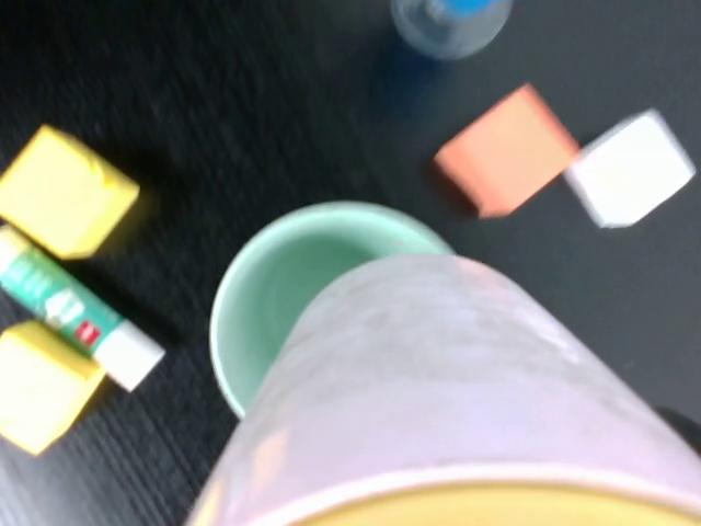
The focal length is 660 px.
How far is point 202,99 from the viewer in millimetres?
296

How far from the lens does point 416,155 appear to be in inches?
12.04

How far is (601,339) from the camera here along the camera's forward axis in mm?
318

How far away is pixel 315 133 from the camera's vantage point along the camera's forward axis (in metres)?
0.301

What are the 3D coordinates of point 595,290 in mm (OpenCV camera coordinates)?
(121, 10, 316)

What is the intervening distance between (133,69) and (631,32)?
0.751 ft

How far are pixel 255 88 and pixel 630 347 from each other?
0.702ft

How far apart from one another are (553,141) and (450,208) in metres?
0.058

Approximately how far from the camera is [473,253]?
312mm

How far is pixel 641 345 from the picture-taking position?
12.59 inches

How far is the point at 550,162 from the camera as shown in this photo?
26.9 cm

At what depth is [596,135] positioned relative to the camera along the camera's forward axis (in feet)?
1.028

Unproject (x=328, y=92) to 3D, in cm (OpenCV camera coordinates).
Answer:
(-0.6, -8.1, 30.1)

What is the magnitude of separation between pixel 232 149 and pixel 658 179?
0.188 m

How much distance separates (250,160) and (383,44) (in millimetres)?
80

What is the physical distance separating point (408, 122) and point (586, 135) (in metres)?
0.085

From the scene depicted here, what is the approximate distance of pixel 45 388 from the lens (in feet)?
0.846

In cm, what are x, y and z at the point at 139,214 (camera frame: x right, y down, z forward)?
(-9.0, -2.5, 29.6)
